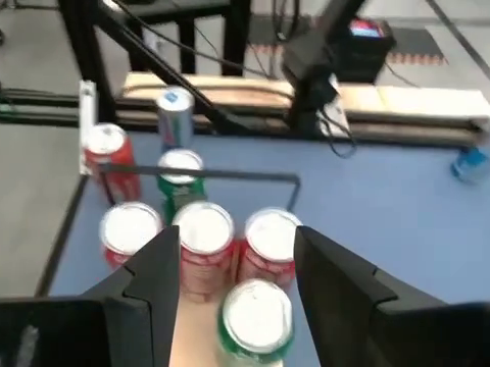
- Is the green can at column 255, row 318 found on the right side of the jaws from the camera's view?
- Yes
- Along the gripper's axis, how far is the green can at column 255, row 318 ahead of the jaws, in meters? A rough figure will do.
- ~0.11 meters
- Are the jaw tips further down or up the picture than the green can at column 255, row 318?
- Up
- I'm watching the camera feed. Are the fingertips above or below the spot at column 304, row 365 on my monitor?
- Above
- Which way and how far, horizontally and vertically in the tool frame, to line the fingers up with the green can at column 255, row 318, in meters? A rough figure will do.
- Right 0.02 meters / down 0.13 meters
